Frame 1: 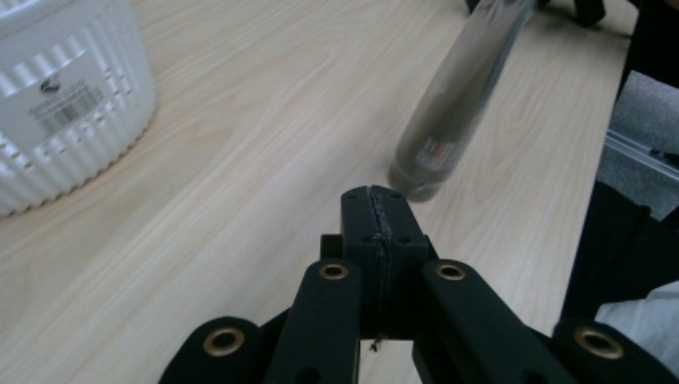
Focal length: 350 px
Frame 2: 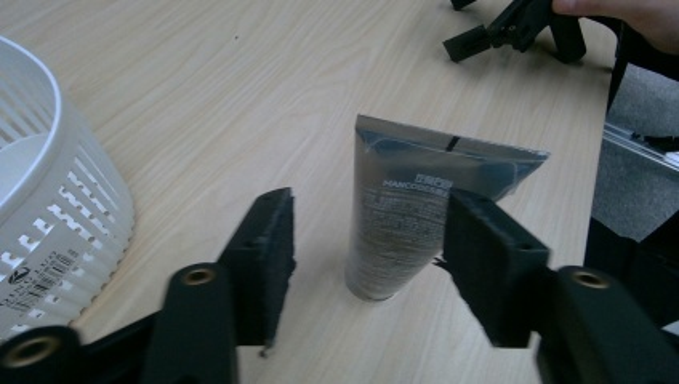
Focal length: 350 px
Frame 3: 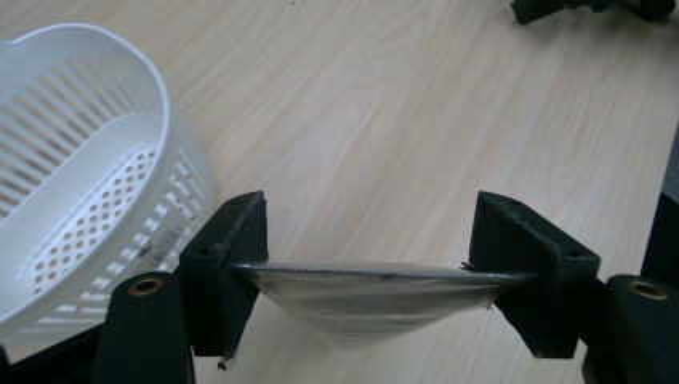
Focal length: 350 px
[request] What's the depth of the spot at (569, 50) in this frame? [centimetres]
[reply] 32.2
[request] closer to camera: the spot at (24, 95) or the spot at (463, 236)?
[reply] spot at (24, 95)
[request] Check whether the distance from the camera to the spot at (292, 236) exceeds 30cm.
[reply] Nope.
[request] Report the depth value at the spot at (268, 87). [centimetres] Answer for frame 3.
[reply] 29.5
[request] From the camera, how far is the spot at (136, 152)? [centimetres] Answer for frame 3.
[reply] 26.2
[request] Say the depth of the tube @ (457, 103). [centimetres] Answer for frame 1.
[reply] 16.2
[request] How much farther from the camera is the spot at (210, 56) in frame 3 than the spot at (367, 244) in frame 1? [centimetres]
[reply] 22.2
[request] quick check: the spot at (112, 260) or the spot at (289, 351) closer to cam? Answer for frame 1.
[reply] spot at (289, 351)
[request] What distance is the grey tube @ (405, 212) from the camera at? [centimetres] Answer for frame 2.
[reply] 12.5
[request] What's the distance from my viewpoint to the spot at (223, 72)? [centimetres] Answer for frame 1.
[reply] 27.4
